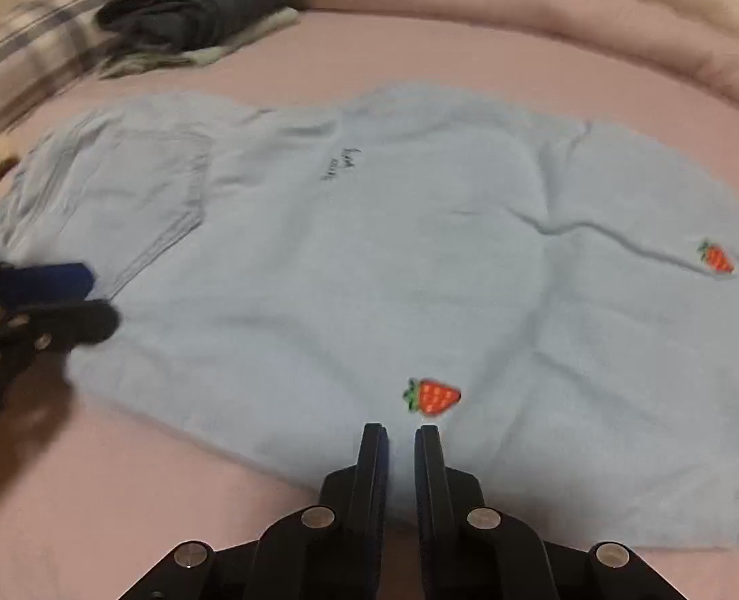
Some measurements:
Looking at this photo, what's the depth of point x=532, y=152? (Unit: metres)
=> Approximately 0.216 metres.
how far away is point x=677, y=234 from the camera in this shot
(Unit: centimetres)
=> I'd say 17.4 centimetres.
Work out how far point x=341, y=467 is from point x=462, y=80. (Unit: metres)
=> About 0.303 metres.
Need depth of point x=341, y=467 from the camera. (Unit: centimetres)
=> About 12.2 centimetres.
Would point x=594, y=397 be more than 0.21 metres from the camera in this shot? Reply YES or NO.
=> NO
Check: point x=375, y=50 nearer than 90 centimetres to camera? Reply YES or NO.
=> YES
